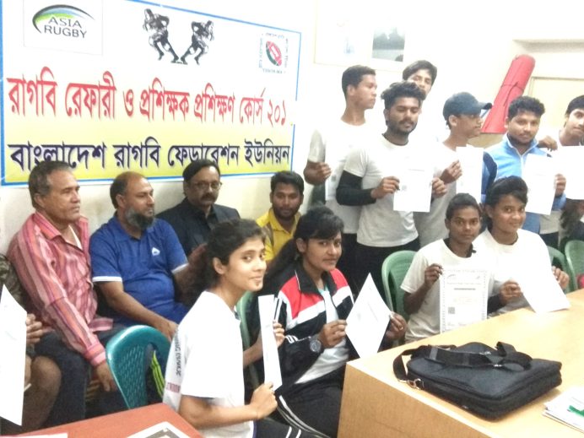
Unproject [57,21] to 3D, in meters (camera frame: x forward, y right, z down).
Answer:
(2.59, -1.11, -0.94)

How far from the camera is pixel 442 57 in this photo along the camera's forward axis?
4776mm

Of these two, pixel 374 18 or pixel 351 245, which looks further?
pixel 374 18

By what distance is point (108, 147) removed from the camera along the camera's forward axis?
115 inches

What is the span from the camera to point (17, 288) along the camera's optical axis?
2.29 meters

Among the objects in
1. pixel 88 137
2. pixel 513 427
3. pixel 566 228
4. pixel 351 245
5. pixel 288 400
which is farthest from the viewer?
pixel 566 228

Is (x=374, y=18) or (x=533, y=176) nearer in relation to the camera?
(x=533, y=176)

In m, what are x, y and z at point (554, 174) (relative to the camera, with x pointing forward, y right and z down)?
(3.23, 1.55, -0.26)

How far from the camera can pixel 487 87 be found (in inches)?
209

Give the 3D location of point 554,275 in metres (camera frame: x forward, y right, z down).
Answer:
(2.69, 1.29, 0.28)

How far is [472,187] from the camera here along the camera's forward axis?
309 cm

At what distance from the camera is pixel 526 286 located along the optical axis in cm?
254

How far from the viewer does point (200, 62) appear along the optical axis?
320 cm

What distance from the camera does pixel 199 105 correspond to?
3248 mm

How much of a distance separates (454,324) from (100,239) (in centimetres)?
170

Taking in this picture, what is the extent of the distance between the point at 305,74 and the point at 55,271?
2.17 meters

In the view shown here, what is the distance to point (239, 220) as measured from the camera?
1.87 meters

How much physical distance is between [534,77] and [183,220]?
172 inches

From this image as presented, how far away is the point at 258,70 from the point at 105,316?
1.79 m

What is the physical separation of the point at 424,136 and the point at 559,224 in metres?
1.35

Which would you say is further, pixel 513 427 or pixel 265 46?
pixel 265 46

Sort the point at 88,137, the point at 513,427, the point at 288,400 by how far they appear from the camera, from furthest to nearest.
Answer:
the point at 88,137 → the point at 288,400 → the point at 513,427

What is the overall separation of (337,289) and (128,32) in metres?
1.74
